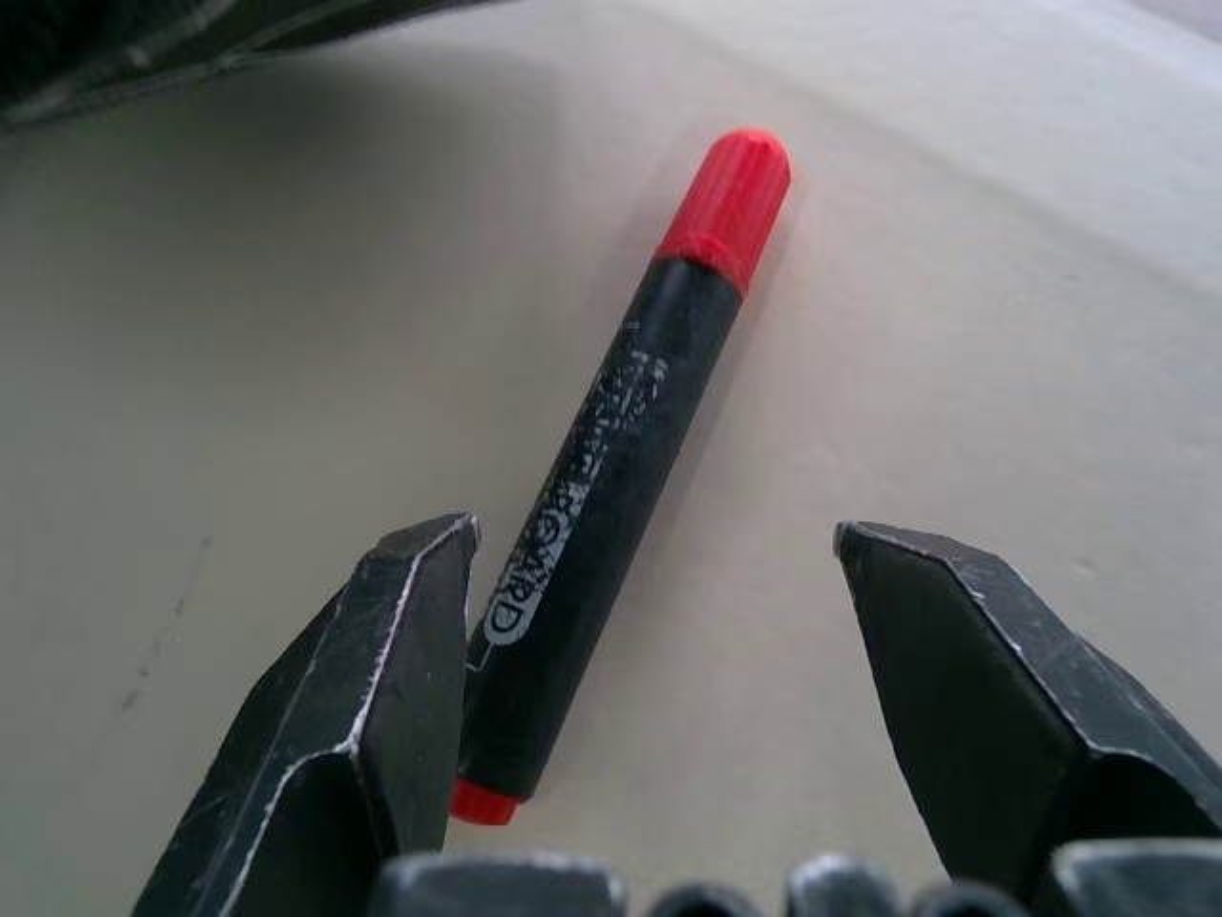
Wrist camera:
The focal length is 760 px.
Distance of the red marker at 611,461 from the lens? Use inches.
Somewhere near 5 in.
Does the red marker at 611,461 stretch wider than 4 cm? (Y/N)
N
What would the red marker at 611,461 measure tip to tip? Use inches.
I'd say 5 in.
